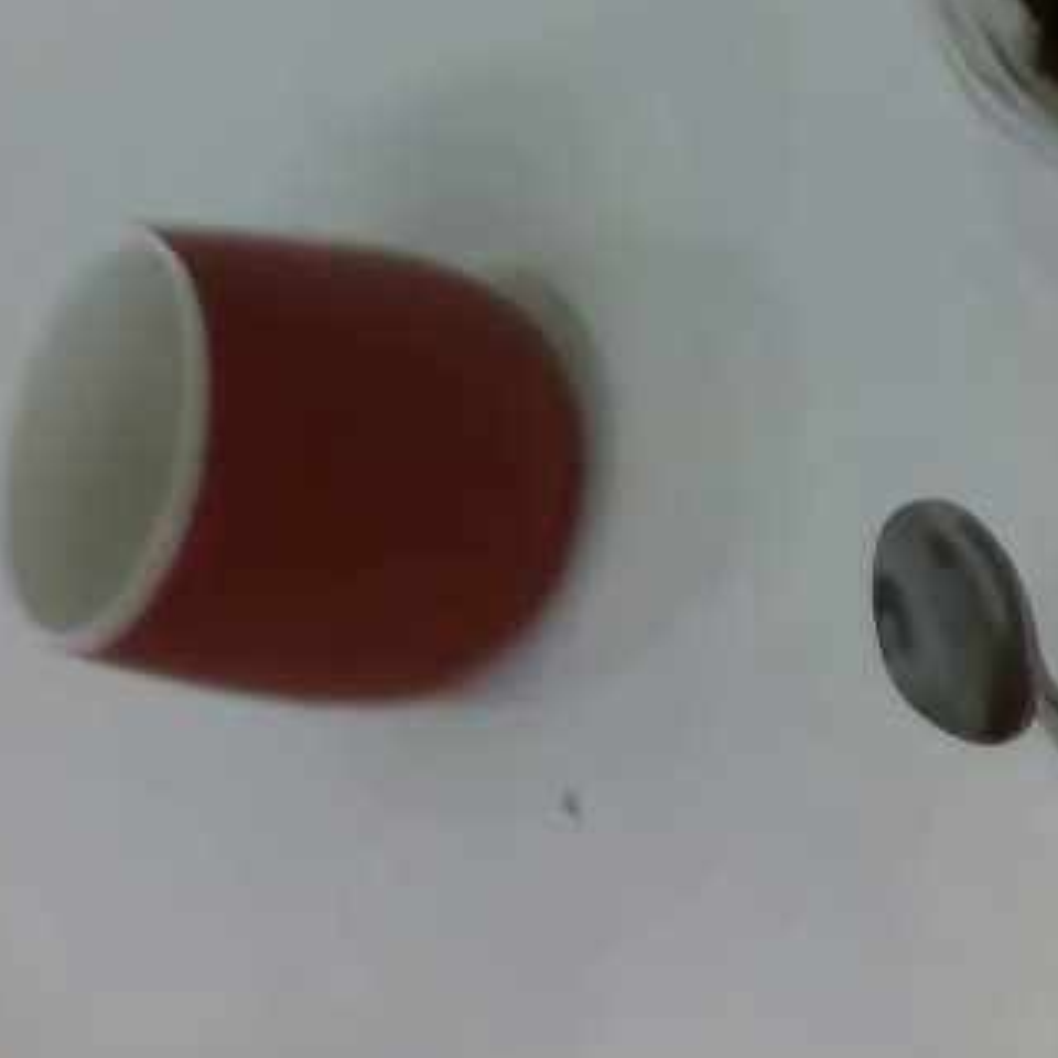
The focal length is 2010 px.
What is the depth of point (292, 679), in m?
0.375
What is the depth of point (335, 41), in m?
0.495
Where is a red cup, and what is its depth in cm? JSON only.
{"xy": [295, 457], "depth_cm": 34.6}
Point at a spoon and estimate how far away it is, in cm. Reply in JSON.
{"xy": [950, 600], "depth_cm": 20.9}
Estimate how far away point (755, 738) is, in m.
0.350
